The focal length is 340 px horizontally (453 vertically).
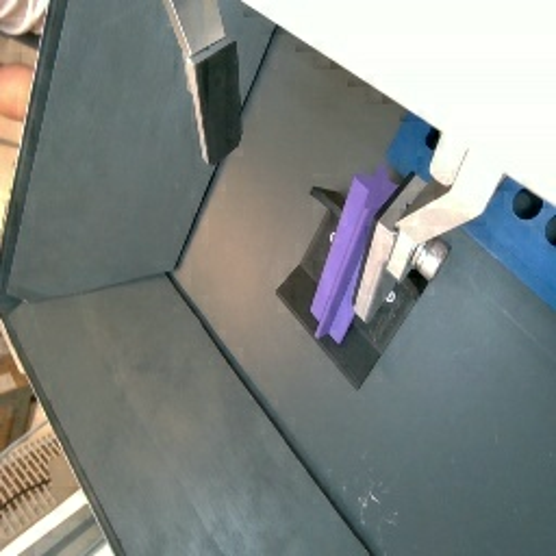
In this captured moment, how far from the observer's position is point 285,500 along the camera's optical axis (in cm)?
40.4

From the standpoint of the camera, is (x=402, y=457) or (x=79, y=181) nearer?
(x=402, y=457)

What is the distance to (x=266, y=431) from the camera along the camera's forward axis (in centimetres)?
43.2

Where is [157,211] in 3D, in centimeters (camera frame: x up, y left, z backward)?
(6.8, 15.7, -46.5)

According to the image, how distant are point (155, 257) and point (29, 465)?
3.499ft

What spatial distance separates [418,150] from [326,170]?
11.3cm

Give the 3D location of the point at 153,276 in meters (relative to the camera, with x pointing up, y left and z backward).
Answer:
(0.001, 0.179, -0.512)

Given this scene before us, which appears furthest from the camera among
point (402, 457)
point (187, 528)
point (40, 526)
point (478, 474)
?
point (40, 526)

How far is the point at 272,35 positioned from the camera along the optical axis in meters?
0.401

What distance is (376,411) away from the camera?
0.377 m

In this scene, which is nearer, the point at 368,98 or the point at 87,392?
the point at 368,98

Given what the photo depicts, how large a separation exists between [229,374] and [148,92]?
11.22 inches

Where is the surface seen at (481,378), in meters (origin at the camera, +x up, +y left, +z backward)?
(-0.073, -0.202, -0.324)

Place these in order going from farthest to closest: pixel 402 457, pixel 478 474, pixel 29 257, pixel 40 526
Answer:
1. pixel 29 257
2. pixel 40 526
3. pixel 402 457
4. pixel 478 474

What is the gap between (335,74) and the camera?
369mm

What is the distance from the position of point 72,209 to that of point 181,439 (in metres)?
0.271

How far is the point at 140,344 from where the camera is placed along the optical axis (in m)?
0.473

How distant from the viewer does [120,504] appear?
40.1cm

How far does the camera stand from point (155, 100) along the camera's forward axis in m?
0.408

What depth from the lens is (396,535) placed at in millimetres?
377

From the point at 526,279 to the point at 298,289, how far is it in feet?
0.690

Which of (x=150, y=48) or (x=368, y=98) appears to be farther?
(x=150, y=48)

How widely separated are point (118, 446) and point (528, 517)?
448 millimetres
